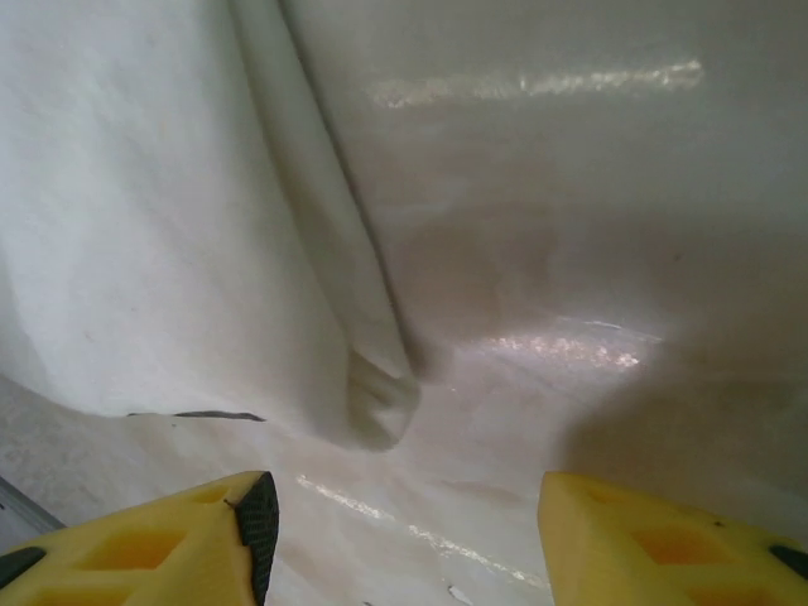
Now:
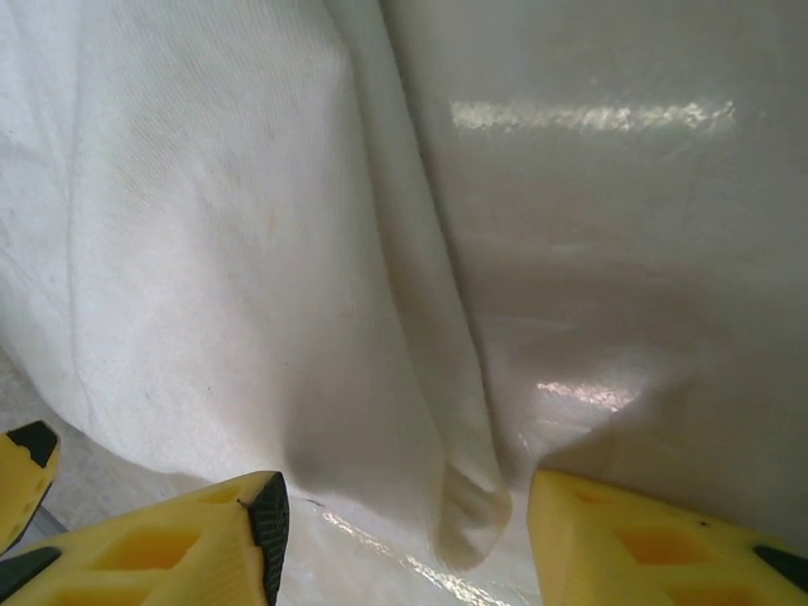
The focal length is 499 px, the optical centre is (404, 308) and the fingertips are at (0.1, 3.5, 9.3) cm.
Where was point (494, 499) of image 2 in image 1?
[402, 384]
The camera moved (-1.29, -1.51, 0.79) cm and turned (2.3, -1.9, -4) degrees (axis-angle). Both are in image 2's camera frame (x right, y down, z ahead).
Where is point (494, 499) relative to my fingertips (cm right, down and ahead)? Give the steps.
Match in image 1: (402, 384)
Lens distortion: small
Corrected for the turn = (402, 384) rotated by (-2.3, 1.9, 4) degrees = (413, 405)
Parallax in y = 405 − 499 = -94 px
Pixels from centre = 405 − 308 = 97 px
Depth = (focal length × move down − pixels from centre × move ahead) ÷ parallax = (499 × (-1.51) − 97 × 0.79) ÷ (-94) = (-753.49 − 76.63) ÷ (-94) = -830.12 ÷ (-94) = 8.8 cm
Right of the camera = (x − centre x) × depth ÷ focal length = (494 − 404) × 8.8 ÷ 499 = 1.6 cm
Down from the camera = (y − centre y) × depth ÷ focal length = (499 − 308) × 8.8 ÷ 499 = 3.4 cm
From the fingertips = (right, down, depth) − fingertips = (1.6, 3.4, 8.8) − (0.1, 3.5, 9.3) = (1.5, -0.1, -0.5) cm
Between the fingers? yes
